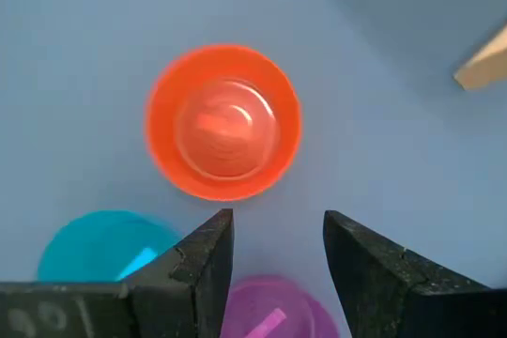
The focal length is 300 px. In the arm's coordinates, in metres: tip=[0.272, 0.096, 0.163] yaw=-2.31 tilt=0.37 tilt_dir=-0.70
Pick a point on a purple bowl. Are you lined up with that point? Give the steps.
Purple bowl: pixel (271, 311)
Spot straight below the gripper: (265, 193)
Error right in the picture ≈ 0.005 m
Error up in the picture ≈ -0.102 m
Picture right, in the arm's axes = (cos(yaw), sin(yaw)) = (cos(-2.31), sin(-2.31)) = (-0.674, -0.739)
Picture up, in the arm's axes = (-sin(yaw), cos(yaw)) = (0.739, -0.674)
Move = error right × picture right + error up × picture up = 0.005 × (-0.674, -0.739) + (-0.102) × (0.739, -0.674) = (-0.079, 0.065) m
New position = tip + move = (0.272, 0.096) + (-0.079, 0.065) = (0.193, 0.161) m
Length of the move = √((-0.079)² + 0.065²) = 0.102 m
Lined up (within 0.02 m)? 0.102 ≥ 0.02, so no
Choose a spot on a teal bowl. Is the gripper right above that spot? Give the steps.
Teal bowl: pixel (111, 240)
Spot straight below the gripper: (265, 193)
Error right in the picture ≈ -0.131 m
Error up in the picture ≈ -0.040 m
Picture right, in the arm's axes = (cos(yaw), sin(yaw)) = (cos(-2.31), sin(-2.31)) = (-0.674, -0.739)
Picture up, in the arm's axes = (-sin(yaw), cos(yaw)) = (0.739, -0.674)
Move = error right × picture right + error up × picture up = -0.131 × (-0.674, -0.739) + (-0.040) × (0.739, -0.674) = (0.059, 0.124) m
New position = tip + move = (0.272, 0.096) + (0.059, 0.124) = (0.331, 0.220) m
Length of the move = √(0.059² + 0.124²) = 0.137 m
Lined up (within 0.02 m)? 0.137 ≥ 0.02, so no
